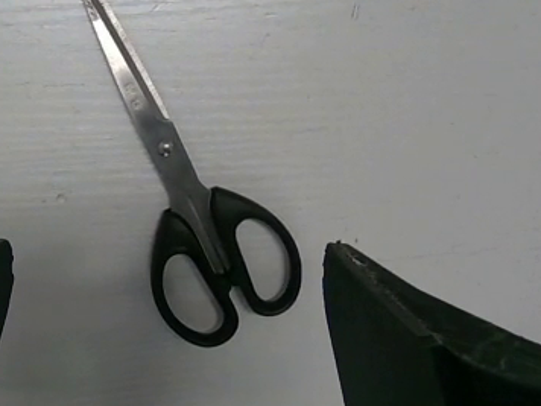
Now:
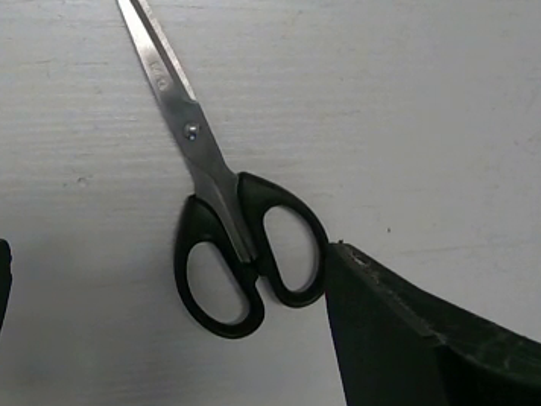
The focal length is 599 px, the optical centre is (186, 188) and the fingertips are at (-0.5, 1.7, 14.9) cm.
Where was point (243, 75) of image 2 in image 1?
[215, 94]
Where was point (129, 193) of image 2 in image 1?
[107, 208]
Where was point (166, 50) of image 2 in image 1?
[140, 72]
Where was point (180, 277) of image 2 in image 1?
[157, 289]
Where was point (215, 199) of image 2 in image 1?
[189, 213]
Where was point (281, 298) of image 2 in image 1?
[254, 308]
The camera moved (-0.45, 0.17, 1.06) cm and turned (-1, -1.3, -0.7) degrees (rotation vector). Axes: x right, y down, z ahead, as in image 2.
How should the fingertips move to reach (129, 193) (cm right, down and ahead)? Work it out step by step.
In image 1: (107, 208)
Lens distortion: small
Without the rotation = (107, 208) rotated by (1, 1.3, 0.7) degrees = (121, 197)
Disparity in x = 121 - 129 = -8 px, too small to triangulate
Estimated depth: about 23.7 cm
Right of the camera = (x - centre x) * depth / focal length = (129 - 186) * 23.7 / 599 = -2.3 cm
Down from the camera = (y - centre y) * depth / focal length = (193 - 188) * 23.7 / 599 = 0.2 cm
Offset = (right, down, depth) - fingertips = (-2.3, 0.2, 23.7) - (-0.5, 1.7, 14.9) = (-1.8, -1.5, 8.8) cm
Between the fingers? no
